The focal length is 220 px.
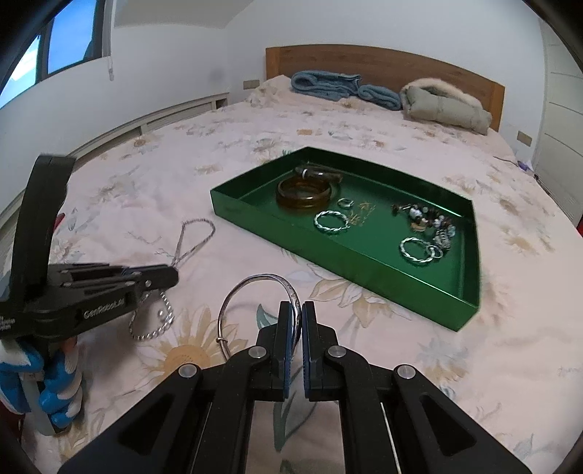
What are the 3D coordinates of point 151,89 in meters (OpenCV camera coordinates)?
(-0.990, -1.081, 0.997)

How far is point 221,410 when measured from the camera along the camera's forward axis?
43 millimetres

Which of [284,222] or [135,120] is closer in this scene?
[284,222]

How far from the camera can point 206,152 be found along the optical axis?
0.488 metres

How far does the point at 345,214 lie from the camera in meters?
0.269

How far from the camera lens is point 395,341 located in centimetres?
14.7

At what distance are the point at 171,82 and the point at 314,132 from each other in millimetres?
1421

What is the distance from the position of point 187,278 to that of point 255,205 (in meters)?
0.134

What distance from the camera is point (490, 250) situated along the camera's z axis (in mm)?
210

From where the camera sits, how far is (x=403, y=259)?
0.212m

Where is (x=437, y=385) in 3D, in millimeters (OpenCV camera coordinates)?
(101, 97, 115)

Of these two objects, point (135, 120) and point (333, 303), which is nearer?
point (333, 303)

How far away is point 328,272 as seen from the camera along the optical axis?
0.200 m

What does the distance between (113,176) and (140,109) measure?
3.466ft

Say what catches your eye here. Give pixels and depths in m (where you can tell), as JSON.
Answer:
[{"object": "thin silver wire bangle", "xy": [251, 292]}, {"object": "brown bangle", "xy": [304, 190]}, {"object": "green tray", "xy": [364, 260], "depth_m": 0.172}]

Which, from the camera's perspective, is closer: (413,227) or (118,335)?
(118,335)

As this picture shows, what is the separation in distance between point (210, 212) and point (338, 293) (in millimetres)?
194

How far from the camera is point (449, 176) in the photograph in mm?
384
